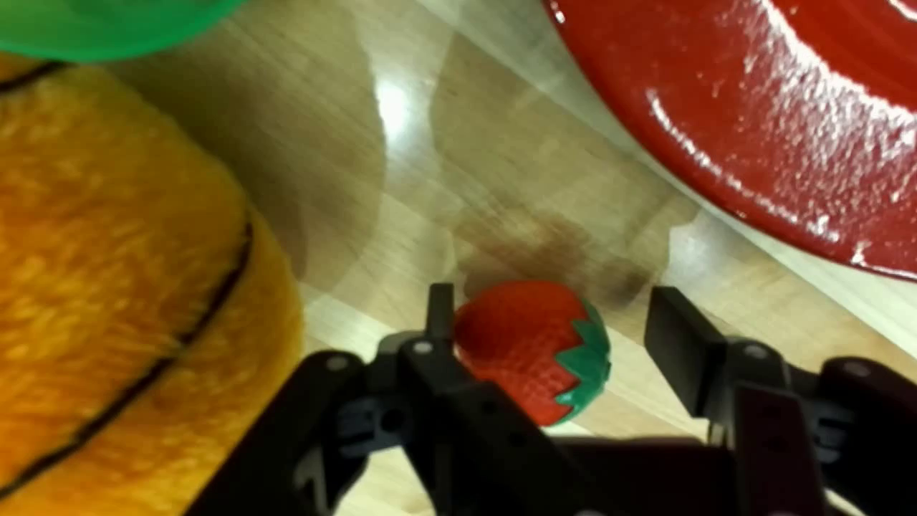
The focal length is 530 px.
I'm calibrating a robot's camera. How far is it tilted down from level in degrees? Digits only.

50

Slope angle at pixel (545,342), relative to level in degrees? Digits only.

57

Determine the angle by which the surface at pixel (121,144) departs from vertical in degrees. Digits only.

6

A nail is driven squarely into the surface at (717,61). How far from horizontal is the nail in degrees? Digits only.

72

